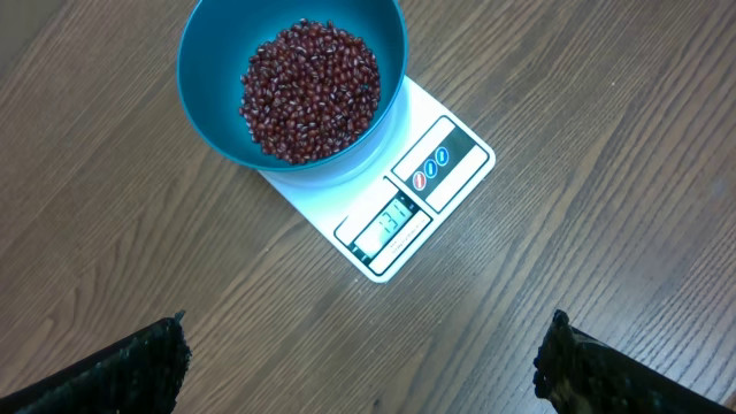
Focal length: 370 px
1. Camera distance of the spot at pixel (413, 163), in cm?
Depth: 32.1cm.
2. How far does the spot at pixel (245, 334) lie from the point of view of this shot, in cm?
That's 33.9cm.
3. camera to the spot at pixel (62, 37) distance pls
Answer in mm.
Looks like 417mm.
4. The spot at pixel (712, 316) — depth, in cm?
Somewhere near 29.3cm.
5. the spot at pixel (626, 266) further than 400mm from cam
no
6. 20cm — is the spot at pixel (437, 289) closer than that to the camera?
no
